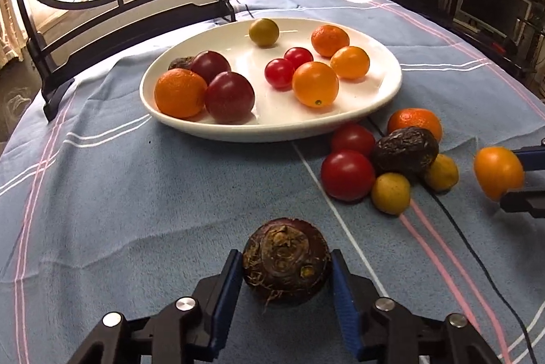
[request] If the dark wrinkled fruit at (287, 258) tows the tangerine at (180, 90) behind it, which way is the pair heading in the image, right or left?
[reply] right
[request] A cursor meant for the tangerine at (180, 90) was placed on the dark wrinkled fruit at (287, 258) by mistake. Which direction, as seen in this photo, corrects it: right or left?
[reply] left
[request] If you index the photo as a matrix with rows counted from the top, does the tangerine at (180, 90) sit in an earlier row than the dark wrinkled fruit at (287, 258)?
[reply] yes
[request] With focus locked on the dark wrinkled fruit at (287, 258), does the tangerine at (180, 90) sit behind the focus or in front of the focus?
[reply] behind the focus
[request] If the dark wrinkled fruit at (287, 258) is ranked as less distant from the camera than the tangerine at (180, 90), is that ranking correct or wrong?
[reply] correct
